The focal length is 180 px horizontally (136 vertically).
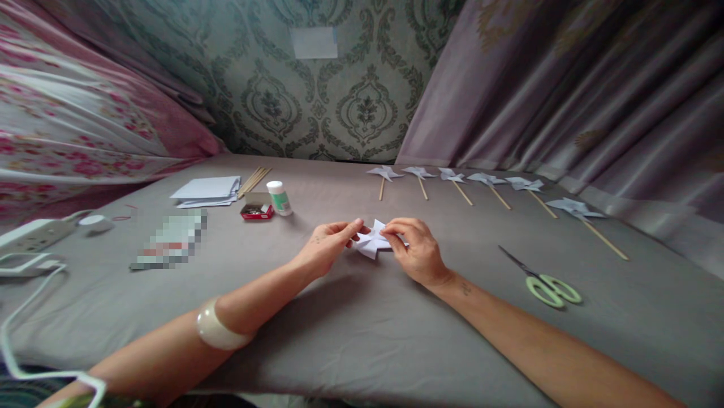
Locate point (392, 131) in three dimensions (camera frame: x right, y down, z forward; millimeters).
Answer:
(142, -395, 698)

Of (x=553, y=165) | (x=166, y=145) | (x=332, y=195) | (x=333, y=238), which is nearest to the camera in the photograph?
(x=333, y=238)

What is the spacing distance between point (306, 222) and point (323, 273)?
0.178 meters

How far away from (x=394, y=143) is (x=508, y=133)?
1.211ft

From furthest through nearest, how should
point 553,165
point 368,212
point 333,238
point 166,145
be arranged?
1. point 553,165
2. point 166,145
3. point 368,212
4. point 333,238

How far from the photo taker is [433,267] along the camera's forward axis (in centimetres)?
23.3

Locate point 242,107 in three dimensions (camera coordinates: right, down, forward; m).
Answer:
(-0.424, -0.497, 0.674)

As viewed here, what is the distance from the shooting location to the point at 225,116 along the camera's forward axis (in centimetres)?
71.1

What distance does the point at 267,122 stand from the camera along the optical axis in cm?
71.4

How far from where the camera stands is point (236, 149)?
2.769 ft

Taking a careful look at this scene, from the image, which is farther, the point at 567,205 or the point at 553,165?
the point at 553,165

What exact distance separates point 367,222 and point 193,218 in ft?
1.180

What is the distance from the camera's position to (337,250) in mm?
240

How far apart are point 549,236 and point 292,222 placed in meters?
0.562

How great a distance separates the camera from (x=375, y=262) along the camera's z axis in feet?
0.998

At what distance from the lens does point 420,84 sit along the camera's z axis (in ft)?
1.881

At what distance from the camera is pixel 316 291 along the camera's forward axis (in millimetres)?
257

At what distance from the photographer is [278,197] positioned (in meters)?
0.353

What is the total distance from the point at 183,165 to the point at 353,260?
69.6cm

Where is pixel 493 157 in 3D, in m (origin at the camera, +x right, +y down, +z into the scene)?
(0.505, -0.249, 0.668)

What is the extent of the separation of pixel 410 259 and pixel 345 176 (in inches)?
16.12

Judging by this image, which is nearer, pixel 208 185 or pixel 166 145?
pixel 208 185

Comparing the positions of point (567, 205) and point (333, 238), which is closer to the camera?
point (333, 238)
